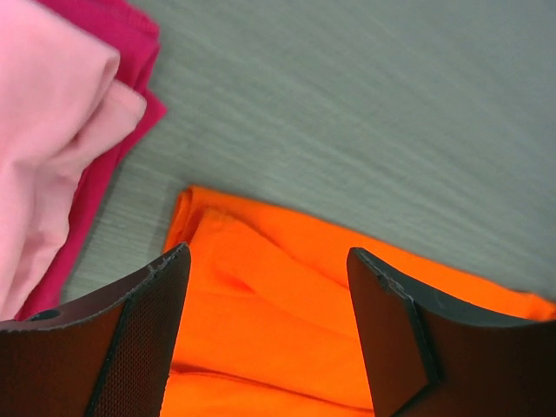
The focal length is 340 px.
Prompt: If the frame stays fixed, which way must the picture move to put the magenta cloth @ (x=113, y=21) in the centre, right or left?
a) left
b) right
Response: b

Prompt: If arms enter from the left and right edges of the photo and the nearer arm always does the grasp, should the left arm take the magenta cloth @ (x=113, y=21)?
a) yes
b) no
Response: a

